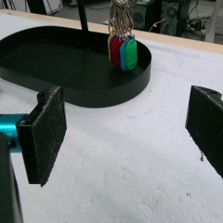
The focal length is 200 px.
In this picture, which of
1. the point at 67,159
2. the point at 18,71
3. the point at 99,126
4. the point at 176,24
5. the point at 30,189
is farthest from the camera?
the point at 176,24

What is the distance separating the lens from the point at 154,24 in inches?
62.34

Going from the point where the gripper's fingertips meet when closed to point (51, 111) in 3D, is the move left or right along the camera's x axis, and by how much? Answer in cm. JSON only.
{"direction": "left", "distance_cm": 3.4}

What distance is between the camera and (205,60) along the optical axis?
0.33 m

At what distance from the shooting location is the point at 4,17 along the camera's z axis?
0.58 meters

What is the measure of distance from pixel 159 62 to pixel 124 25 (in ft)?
0.32

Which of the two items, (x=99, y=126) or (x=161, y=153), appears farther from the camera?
(x=99, y=126)

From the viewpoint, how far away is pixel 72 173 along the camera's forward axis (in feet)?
0.67

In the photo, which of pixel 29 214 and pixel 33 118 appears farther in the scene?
pixel 29 214

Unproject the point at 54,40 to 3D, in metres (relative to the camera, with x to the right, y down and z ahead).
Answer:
(-0.120, -0.149, 0.422)

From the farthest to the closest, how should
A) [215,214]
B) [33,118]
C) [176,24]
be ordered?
[176,24] > [215,214] > [33,118]

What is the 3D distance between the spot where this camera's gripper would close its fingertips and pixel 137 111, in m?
0.15

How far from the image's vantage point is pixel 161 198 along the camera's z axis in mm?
178

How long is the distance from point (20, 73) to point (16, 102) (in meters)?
0.04

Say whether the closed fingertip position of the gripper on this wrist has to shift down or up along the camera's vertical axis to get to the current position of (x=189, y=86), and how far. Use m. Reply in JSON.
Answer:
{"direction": "up", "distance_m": 0.041}

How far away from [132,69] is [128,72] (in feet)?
0.03

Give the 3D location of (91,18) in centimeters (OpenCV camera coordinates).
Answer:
(-22.7, -105.9, 228.0)

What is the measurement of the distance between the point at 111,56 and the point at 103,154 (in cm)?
15.0

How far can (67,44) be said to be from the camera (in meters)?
0.40

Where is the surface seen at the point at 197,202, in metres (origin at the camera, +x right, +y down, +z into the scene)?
(0.074, 0.078, 0.173)

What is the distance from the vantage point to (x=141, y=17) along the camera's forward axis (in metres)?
1.49

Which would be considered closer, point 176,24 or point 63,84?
point 63,84

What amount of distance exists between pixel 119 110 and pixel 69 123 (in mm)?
66

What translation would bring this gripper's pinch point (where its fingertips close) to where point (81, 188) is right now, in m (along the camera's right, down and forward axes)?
(-0.037, 0.066, 0.078)

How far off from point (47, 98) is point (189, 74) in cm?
26.3

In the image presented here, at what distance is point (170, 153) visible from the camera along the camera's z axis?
8.23 inches

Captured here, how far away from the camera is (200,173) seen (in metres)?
0.19
